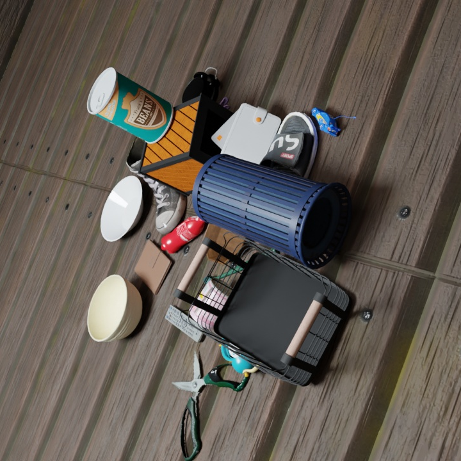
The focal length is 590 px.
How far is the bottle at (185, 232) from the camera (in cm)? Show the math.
Edges: (162, 250), (202, 219)
Real size across the view ≈ 10.7 cm
Apparent size = √((202 - 162)² + (250 - 219)²) = 51 px
Distance from the camera = focal length × real size / apparent size = 590 × 10.7 / 51 = 123.8 cm
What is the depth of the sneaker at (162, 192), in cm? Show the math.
Edges: (136, 138), (176, 226)
Real size across the view ≈ 22.1 cm
Apparent size = √((176 - 136)² + (226 - 138)²) = 97 px
Distance from the camera = focal length × real size / apparent size = 590 × 22.1 / 97 = 134.4 cm
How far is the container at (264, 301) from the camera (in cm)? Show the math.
Edges: (186, 270), (334, 344)
Real size across the view ≈ 25.9 cm
Apparent size = √((334 - 186)² + (344 - 270)²) = 165 px
Distance from the camera = focal length × real size / apparent size = 590 × 25.9 / 165 = 92.6 cm
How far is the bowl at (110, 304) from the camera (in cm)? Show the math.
Edges: (114, 274), (114, 341)
Real size across the view ≈ 14.9 cm
Apparent size = 341 - 274 = 67 px
Distance from the camera = focal length × real size / apparent size = 590 × 14.9 / 67 = 131.2 cm
